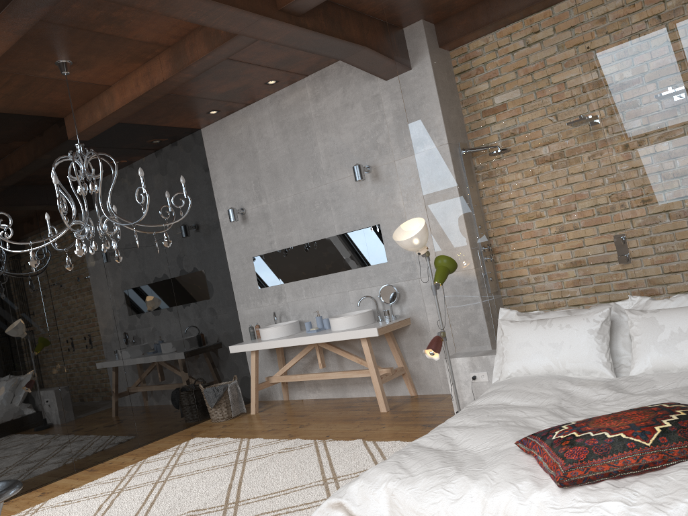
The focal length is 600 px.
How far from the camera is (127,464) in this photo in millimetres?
5354

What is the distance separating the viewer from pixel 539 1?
4051 mm

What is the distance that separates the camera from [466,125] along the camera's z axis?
14.7ft

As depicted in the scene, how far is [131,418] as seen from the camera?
591 centimetres

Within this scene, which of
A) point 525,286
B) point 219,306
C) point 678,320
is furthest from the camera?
point 219,306

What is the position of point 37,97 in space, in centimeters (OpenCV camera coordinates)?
(-272, -142, 528)

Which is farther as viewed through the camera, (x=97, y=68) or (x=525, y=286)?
(x=97, y=68)

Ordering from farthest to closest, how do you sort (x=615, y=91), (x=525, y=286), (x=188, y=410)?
1. (x=188, y=410)
2. (x=525, y=286)
3. (x=615, y=91)

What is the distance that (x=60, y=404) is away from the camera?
5412mm

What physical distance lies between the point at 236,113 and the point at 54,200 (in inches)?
87.3

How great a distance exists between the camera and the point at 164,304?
6.43 metres

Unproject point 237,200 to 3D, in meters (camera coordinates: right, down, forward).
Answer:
(-1.25, -0.67, 6.99)

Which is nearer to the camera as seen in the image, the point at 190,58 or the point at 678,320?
the point at 678,320

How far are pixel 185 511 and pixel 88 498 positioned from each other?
3.97 feet

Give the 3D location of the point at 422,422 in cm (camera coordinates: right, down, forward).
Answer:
(63, 131, 476)

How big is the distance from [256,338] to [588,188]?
4.10m

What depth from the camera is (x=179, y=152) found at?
22.8ft

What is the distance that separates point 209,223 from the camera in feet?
23.3

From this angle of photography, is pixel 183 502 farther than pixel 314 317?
No

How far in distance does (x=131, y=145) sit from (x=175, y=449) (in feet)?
10.6

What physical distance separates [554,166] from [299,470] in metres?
2.75

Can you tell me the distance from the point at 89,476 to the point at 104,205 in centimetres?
261

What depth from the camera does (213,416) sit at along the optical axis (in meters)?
6.38
